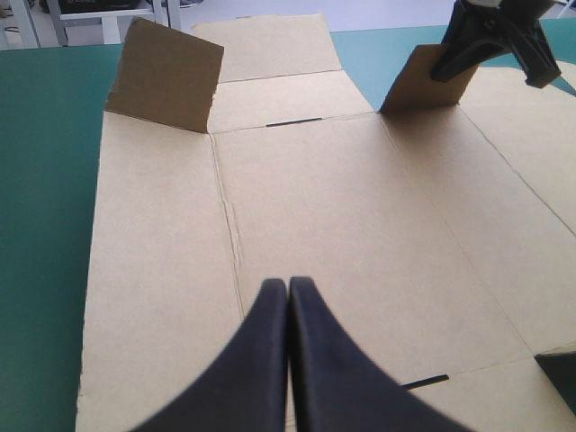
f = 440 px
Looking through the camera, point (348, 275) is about 34.0 cm away.
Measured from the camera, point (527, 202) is 42.3 cm away.
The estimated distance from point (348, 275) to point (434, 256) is 7.9 cm.
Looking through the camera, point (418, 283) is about 34.3 cm away.
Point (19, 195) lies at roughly 41.2 cm from the camera.
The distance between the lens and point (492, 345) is 30.6 cm.
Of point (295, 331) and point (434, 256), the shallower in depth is point (295, 331).
